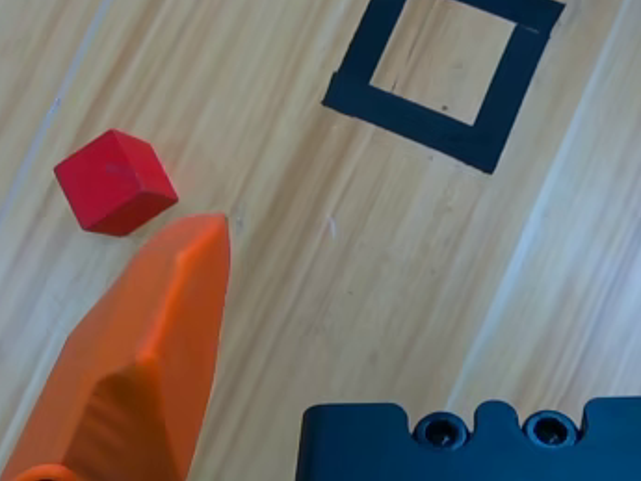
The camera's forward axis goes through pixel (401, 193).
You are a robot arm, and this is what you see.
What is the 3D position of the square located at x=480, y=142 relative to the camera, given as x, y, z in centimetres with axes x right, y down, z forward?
4.2, -2.7, 39.2

